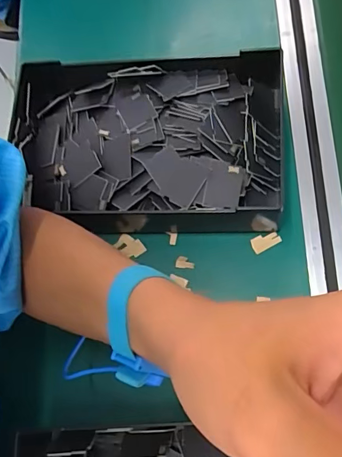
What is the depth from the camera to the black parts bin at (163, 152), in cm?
39.6
